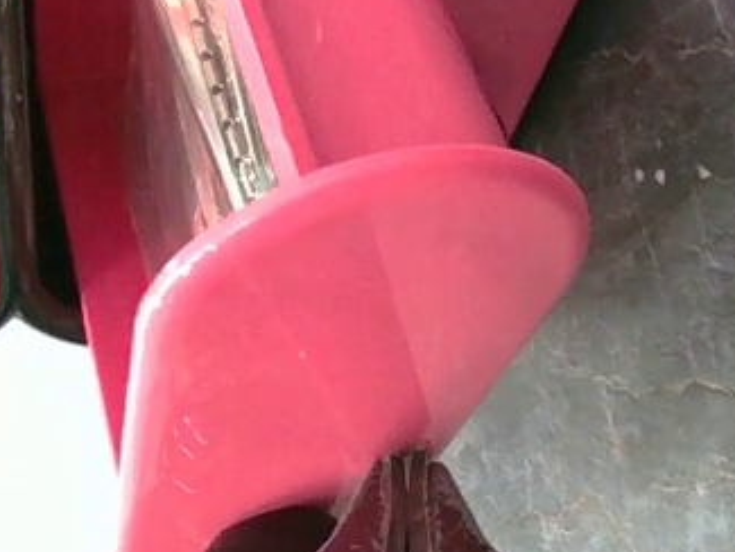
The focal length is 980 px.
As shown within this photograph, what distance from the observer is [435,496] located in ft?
0.40

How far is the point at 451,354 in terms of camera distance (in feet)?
0.41

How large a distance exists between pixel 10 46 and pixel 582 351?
136 mm

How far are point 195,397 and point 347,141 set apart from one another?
3.7cm

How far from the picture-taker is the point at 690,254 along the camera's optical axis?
18.5 centimetres

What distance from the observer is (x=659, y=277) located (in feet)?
0.64

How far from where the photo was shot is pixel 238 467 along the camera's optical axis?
0.14m

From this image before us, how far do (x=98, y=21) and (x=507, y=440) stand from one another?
0.470 feet

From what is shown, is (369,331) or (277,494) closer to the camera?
(369,331)

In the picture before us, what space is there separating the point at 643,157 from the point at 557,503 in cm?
8.8

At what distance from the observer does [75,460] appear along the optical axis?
0.63 meters

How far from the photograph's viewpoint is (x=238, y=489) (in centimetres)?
13.9

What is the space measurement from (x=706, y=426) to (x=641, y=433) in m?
0.02

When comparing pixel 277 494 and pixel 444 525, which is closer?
pixel 444 525

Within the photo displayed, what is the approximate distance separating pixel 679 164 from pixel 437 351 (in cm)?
8.7

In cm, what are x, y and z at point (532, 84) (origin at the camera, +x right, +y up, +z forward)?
(3.7, 4.2, 22.0)

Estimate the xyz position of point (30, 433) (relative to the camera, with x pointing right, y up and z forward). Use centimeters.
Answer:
(-21.2, -10.0, 62.1)

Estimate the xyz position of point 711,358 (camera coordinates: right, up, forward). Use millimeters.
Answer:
(64, -15, 179)

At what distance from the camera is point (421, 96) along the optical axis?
11.7 centimetres

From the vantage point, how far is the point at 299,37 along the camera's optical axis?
120mm
